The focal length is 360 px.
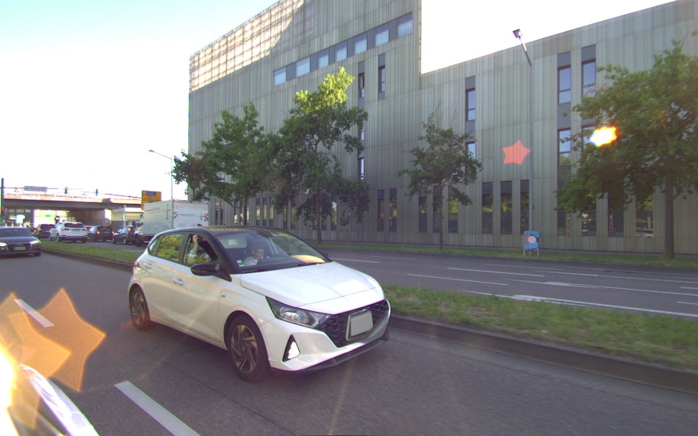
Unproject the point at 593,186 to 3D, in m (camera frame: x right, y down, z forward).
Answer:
(10.56, -1.26, 15.34)

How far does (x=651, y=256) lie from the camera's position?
56.1 feet

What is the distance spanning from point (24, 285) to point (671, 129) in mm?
20751

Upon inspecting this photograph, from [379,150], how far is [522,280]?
23937mm

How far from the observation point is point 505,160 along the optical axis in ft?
83.3

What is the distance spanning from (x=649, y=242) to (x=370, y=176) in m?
20.0

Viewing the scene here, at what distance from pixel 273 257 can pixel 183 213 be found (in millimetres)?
18876

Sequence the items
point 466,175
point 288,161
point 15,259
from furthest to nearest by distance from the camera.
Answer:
point 288,161 → point 466,175 → point 15,259

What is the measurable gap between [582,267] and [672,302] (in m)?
8.11

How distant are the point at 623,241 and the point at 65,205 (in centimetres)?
9245

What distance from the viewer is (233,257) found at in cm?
619

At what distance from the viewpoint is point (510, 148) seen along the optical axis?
25185mm

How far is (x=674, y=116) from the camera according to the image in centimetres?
1276

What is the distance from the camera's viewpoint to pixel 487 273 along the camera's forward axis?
11580 millimetres

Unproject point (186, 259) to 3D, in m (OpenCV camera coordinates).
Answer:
(-2.45, 0.65, 5.65)

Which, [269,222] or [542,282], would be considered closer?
[542,282]

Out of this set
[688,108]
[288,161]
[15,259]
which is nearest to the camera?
[688,108]

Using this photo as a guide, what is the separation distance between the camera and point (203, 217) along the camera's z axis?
2276cm

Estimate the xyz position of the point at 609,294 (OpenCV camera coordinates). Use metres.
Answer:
(5.51, 1.57, 7.52)

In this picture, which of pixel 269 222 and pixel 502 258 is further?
pixel 269 222

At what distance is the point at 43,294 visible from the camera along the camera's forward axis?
25.8 feet

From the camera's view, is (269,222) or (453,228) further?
(269,222)

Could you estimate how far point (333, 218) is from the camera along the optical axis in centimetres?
3631
